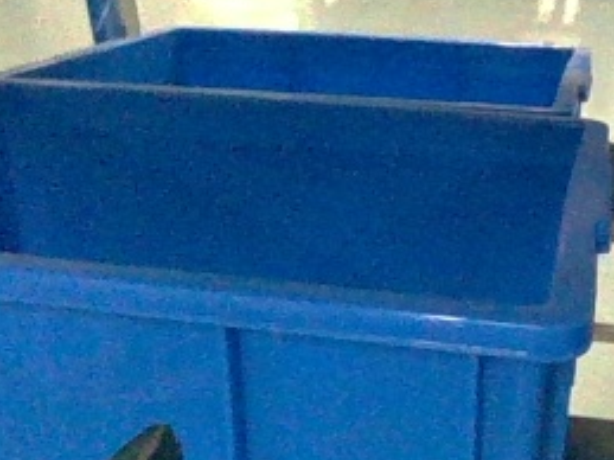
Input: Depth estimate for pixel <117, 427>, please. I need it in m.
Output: 0.423 metres
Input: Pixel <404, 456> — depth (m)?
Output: 0.383 metres
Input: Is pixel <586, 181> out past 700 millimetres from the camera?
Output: no
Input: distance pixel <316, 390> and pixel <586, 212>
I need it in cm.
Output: 16.6 centimetres
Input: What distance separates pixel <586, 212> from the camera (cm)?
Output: 45.6 centimetres
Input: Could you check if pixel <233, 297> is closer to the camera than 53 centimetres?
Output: yes
